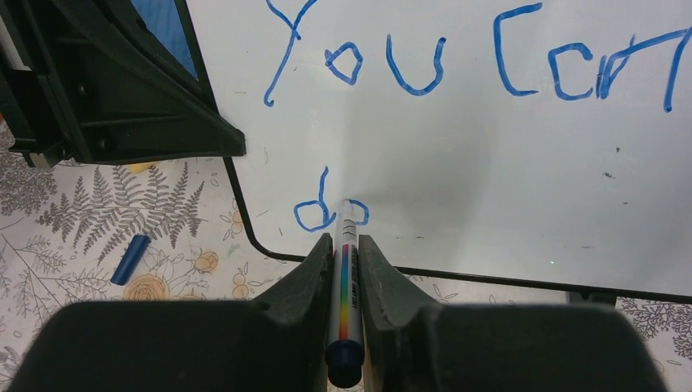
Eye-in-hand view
pixel 627,247 depth value = 7.7 in.
depth of pixel 98,130 = 7.5 in.
pixel 410,92 depth estimate = 6.8 in.
direct distance pixel 98,130–pixel 627,247 = 11.8 in.
